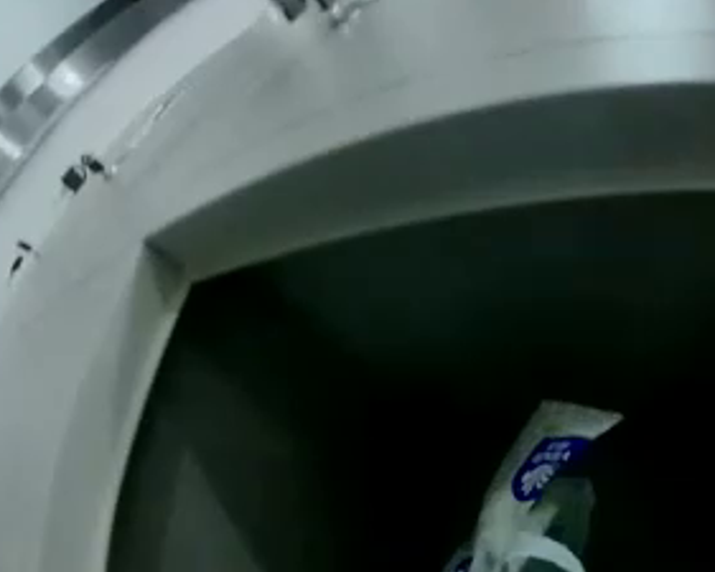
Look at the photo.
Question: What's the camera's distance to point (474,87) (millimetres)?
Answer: 86 millimetres.

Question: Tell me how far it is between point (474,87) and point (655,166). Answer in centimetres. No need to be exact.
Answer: 4 centimetres.

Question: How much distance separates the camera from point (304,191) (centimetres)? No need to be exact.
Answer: 11 centimetres.

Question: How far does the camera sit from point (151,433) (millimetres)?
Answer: 160 millimetres.

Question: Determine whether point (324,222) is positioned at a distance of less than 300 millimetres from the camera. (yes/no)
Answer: Yes.

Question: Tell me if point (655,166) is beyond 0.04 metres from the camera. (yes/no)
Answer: Yes.

